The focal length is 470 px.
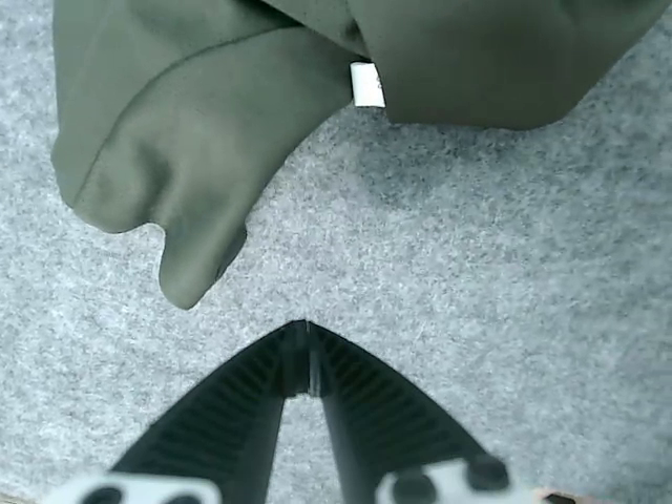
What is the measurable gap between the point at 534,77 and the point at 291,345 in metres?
0.102

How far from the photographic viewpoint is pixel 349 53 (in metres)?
0.135

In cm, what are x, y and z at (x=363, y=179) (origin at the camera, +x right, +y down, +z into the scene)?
(1.1, -2.7, 17.0)

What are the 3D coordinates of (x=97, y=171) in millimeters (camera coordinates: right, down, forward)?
(-72, -25, 145)

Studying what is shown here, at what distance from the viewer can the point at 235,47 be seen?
12.3cm

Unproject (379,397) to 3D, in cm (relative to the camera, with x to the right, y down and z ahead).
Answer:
(1.0, 3.0, 10.1)

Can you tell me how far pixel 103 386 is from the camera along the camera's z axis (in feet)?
0.666

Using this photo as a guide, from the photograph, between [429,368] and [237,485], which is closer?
[237,485]

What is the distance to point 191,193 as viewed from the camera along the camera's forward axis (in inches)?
5.88

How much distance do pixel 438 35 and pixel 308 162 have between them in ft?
0.205

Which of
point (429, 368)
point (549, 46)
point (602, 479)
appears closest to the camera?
point (549, 46)

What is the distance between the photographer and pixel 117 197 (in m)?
0.151

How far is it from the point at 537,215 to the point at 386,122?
66 millimetres

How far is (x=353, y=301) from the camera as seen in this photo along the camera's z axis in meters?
0.189

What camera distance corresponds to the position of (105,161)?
0.142m

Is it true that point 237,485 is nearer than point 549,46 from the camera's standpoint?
Yes

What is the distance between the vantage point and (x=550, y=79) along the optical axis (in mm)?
138

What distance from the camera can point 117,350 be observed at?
197 mm

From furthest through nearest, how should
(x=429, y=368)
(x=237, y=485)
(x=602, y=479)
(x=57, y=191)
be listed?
(x=602, y=479), (x=429, y=368), (x=57, y=191), (x=237, y=485)

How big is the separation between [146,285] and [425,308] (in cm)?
11.1

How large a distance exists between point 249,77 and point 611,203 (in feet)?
0.449

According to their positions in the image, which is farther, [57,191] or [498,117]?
[57,191]

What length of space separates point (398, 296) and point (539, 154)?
73 mm
